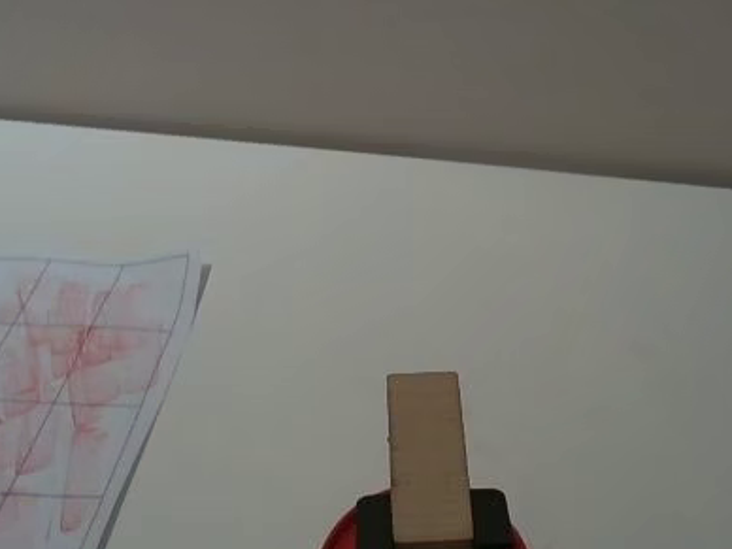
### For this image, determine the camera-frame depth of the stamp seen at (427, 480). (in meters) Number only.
0.170

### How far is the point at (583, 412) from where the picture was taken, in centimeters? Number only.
27.4

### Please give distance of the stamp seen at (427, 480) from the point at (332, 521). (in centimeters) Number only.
8.8

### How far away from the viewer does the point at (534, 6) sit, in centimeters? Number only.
33.6

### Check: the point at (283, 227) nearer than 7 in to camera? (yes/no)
no

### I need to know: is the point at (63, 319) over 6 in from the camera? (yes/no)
yes

